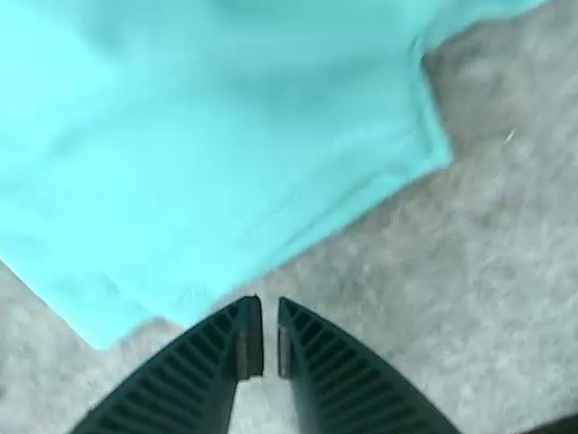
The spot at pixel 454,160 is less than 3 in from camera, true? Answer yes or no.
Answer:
no
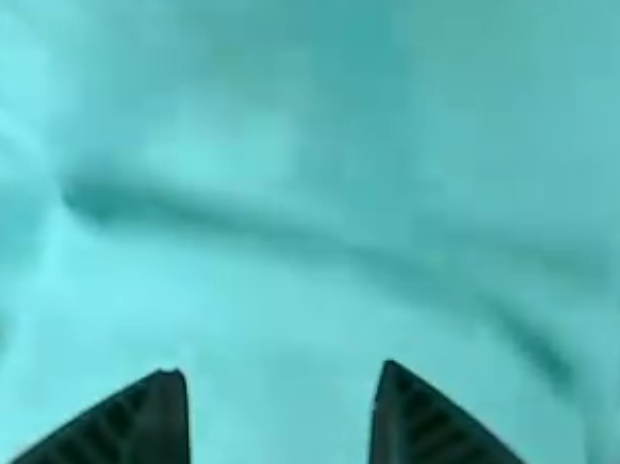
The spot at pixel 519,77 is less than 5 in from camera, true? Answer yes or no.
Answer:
no
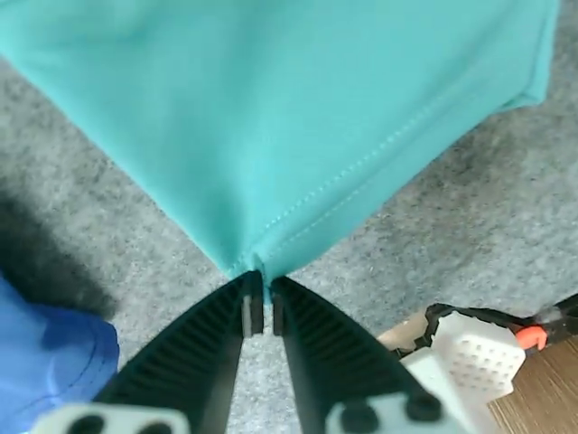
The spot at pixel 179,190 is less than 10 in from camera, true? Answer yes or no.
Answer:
yes
